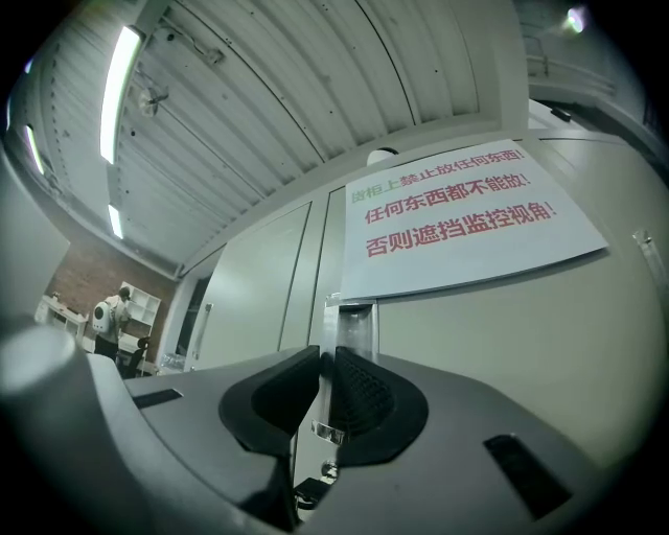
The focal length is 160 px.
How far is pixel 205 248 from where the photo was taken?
2259mm

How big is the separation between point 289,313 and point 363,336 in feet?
0.231

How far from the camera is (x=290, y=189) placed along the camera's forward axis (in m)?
1.274

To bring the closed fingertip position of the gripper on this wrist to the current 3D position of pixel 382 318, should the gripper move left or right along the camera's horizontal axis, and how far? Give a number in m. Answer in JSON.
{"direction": "right", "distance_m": 0.043}

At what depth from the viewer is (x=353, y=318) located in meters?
0.112

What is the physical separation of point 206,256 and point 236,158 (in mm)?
1790

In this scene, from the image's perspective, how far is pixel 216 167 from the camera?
113.0 centimetres

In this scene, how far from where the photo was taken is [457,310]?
7.5cm

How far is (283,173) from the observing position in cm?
123.6

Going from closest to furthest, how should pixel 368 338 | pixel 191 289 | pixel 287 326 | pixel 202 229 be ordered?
pixel 368 338 < pixel 287 326 < pixel 202 229 < pixel 191 289

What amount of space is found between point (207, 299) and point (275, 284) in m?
0.232

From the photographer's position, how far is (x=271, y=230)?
243 millimetres

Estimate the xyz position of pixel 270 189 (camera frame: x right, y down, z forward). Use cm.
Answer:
(-59.4, -77.0, 138.1)

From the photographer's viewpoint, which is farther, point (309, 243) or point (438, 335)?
point (309, 243)

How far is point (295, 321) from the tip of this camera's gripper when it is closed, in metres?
0.036

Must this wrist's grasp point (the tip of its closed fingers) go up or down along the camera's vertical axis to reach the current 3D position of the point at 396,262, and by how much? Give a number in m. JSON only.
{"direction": "up", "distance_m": 0.058}

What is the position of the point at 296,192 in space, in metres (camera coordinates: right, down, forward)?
(-0.289, -0.627, 1.208)

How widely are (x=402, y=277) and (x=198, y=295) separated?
3818mm

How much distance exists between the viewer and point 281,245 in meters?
0.202

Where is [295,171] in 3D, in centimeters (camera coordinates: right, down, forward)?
(-31.1, -83.4, 121.3)

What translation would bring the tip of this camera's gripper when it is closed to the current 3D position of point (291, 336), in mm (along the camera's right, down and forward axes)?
(-27, 5, 20)

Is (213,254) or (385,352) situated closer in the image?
(385,352)

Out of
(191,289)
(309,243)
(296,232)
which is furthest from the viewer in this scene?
(191,289)

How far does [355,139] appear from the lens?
37.53 inches

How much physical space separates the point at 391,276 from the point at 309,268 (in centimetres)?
7.7

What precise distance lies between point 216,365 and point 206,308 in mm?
143

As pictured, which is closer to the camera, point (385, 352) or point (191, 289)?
point (385, 352)
